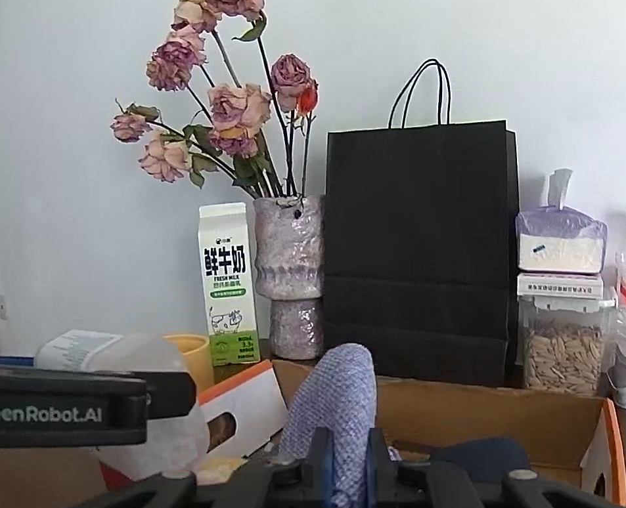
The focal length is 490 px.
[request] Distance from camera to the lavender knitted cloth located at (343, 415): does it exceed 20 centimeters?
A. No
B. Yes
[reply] A
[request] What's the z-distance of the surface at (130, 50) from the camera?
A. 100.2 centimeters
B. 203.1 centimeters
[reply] A
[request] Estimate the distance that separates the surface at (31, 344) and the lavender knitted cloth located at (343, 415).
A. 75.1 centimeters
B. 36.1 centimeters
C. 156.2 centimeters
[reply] C
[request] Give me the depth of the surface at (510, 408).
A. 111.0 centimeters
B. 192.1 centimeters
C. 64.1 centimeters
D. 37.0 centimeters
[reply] D
